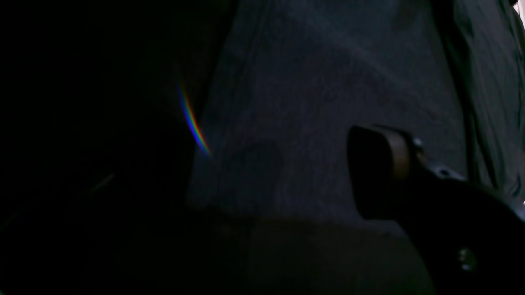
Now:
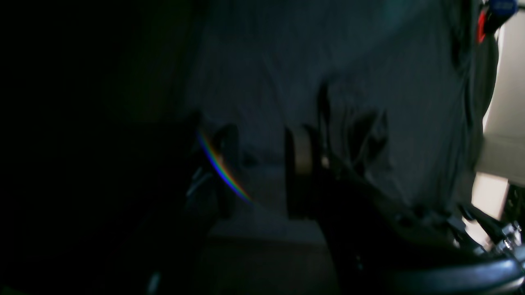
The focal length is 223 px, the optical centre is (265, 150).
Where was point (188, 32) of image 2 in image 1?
out of view
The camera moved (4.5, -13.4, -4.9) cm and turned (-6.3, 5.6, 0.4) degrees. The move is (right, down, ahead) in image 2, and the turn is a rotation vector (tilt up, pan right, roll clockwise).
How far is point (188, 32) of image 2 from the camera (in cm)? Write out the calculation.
Same point in image 1: out of view, so can't triangulate
Depth ≈ 14.3 cm
